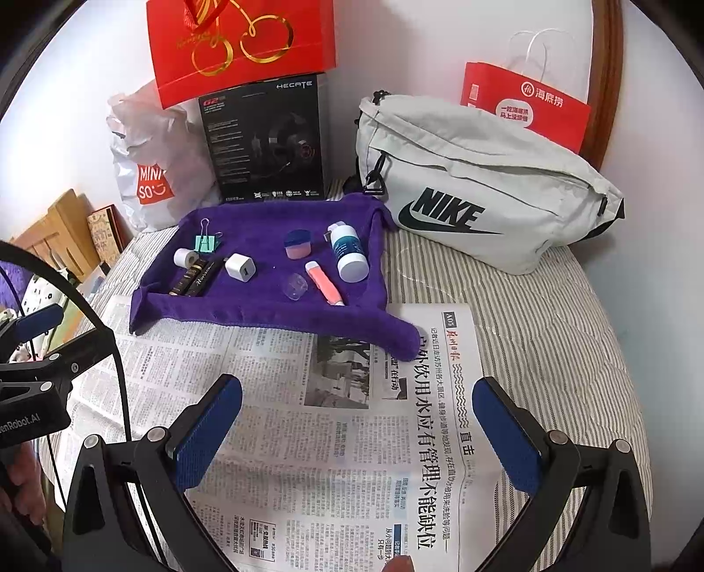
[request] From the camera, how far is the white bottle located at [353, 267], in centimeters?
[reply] Approximately 30.9 centimeters
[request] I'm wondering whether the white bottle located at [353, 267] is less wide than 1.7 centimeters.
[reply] No
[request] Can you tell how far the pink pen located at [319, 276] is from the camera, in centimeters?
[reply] Approximately 31.9 centimeters
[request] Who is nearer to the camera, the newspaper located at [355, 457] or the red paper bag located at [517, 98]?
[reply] The newspaper
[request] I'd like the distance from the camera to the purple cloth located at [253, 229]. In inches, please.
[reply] Approximately 16.0 inches
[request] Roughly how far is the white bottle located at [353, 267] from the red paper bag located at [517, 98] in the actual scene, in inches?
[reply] Approximately 14.9 inches
